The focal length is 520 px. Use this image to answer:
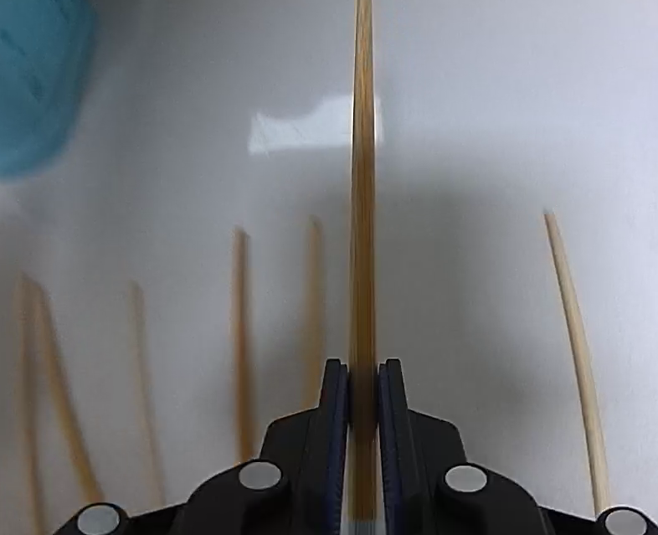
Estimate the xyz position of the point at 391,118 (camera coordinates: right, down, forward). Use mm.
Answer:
(33, -80, 267)

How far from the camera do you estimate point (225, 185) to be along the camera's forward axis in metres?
0.262

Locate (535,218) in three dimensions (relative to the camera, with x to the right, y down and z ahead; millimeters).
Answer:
(100, -24, 235)

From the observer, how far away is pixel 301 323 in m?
0.229

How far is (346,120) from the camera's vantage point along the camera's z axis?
0.885 feet

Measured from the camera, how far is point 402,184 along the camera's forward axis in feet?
0.822

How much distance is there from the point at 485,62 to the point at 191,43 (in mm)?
189

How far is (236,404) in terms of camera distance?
21.8 cm

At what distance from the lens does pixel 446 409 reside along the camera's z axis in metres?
0.207

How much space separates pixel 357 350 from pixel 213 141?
0.188 metres

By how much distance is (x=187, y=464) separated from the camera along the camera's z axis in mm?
210

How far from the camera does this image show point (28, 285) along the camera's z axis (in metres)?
0.254

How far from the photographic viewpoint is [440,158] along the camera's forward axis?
25.4cm

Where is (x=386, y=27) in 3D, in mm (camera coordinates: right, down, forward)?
(34, -149, 295)

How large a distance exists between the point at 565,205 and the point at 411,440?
0.188 m

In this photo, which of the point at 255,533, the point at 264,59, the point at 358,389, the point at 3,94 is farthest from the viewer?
the point at 264,59

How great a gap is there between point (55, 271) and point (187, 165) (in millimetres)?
94

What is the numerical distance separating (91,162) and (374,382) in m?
0.238

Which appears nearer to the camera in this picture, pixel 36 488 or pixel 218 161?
pixel 36 488

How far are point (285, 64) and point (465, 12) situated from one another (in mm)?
122

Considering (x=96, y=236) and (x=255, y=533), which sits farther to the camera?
(x=96, y=236)

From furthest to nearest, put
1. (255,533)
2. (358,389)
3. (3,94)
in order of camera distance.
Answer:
(3,94)
(358,389)
(255,533)

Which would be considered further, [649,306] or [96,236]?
[96,236]
